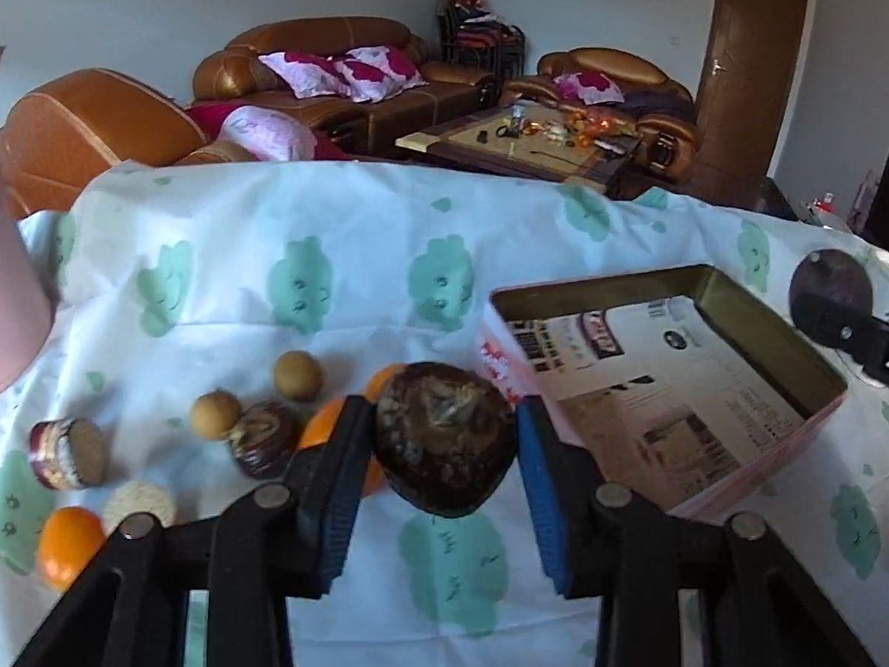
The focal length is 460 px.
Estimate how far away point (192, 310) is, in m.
0.26
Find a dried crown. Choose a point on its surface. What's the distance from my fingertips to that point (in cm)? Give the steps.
Where the fingertips would meet: at (441, 412), depth ≈ 13.1 cm
Dried crown: at (446, 448), depth ≈ 10.1 cm
Ahead = object depth - fingertip depth = 10.1 - 13.1 = -3.0 cm
Right of the fingertips ≈ 0.1 cm
Down from the fingertips ≈ 0.1 cm
Distance = √(ahead² + right² + down²) = √((-3.0)² + 0.1² + 0.1²) = 3.0 cm
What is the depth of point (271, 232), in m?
0.29
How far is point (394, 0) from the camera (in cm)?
336.6
